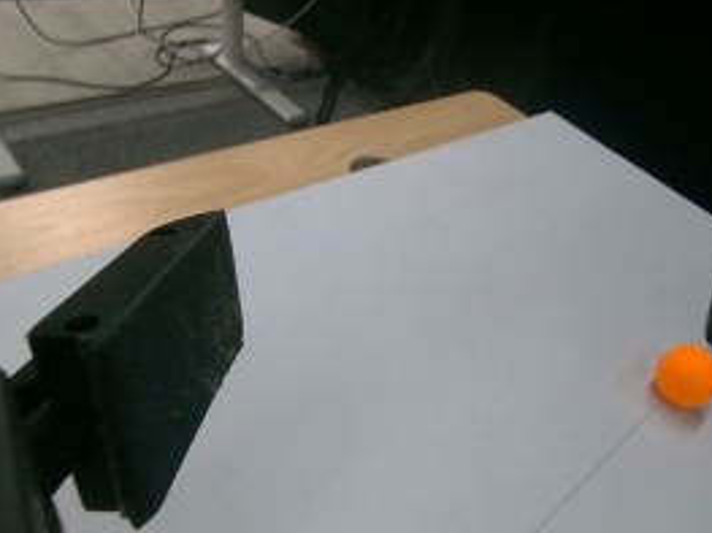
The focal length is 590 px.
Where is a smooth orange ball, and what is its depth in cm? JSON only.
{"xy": [688, 374], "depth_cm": 36.8}
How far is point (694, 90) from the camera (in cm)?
117.5
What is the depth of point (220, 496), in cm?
27.5
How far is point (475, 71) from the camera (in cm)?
165.5
